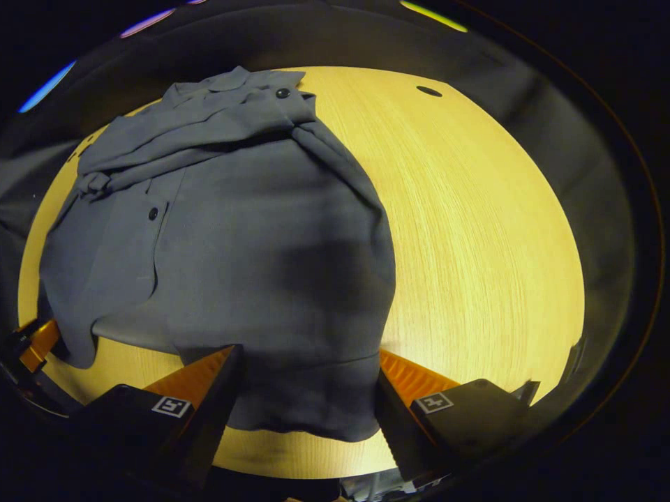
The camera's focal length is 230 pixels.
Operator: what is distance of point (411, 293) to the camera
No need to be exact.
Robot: 16 centimetres
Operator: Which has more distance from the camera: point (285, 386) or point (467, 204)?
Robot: point (467, 204)
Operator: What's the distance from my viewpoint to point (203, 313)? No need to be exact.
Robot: 13 centimetres
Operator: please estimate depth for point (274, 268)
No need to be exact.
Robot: 15 centimetres
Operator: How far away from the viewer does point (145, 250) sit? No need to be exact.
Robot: 15 centimetres
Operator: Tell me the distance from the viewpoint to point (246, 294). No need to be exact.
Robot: 14 centimetres
